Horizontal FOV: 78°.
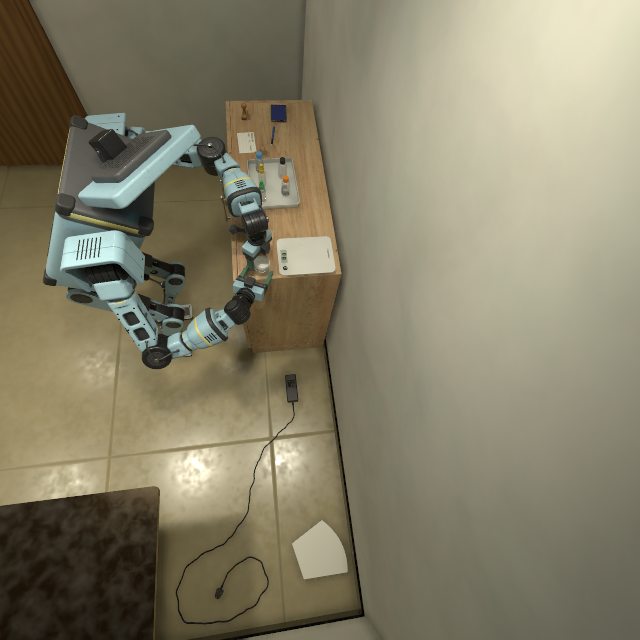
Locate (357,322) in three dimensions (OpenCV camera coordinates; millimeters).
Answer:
(133, 9, 1392)

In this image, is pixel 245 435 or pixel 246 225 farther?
pixel 245 435

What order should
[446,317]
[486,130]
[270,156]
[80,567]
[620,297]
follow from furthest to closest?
[270,156] → [80,567] → [446,317] → [486,130] → [620,297]

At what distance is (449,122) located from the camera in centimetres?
62.7

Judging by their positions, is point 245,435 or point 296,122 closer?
point 296,122

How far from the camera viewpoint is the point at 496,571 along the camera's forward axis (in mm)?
593

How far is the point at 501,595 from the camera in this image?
585 millimetres

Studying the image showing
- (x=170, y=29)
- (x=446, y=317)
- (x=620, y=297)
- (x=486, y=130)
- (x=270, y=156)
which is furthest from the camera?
(x=170, y=29)

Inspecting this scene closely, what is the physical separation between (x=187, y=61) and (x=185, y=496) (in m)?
2.290

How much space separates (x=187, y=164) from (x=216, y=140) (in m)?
0.143

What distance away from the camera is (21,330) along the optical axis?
2174mm

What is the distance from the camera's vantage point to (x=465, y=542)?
689 millimetres

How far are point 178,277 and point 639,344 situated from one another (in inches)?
71.31

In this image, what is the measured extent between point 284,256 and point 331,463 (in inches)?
44.19

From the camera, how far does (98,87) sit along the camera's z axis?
222.2 cm

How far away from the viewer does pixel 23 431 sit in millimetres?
1963

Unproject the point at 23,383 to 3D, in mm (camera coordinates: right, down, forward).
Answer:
(-1555, 333, 2058)

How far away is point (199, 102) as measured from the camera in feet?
7.806

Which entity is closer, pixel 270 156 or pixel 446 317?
pixel 446 317

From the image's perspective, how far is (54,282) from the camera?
134.5cm

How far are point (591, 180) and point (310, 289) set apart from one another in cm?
129.1

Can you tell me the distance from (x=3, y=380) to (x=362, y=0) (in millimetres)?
2349

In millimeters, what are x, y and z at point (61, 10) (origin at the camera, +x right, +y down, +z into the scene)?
(-1231, -1474, 1870)
